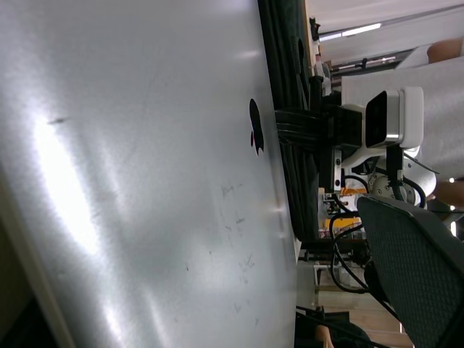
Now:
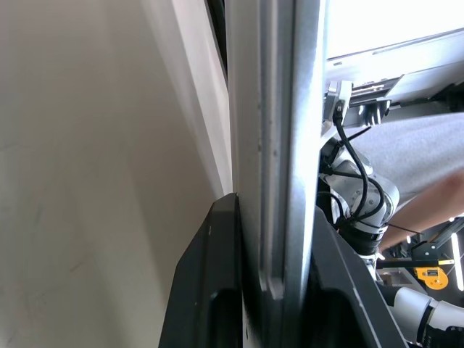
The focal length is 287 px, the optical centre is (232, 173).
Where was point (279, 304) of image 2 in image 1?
moved
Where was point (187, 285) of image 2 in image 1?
on the gripper
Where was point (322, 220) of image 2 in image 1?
on the gripper
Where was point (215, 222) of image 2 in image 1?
on the gripper
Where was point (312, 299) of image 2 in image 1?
on the gripper
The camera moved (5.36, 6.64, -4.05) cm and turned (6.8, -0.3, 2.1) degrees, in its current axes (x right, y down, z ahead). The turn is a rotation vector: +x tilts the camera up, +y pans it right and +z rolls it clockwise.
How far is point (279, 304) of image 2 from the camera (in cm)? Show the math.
In image 1: it moved, so can't triangulate
Depth ≈ 6.1 cm
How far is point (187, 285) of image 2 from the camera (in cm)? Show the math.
In image 1: it moves with the camera, so can't triangulate
Depth ≈ 6.2 cm
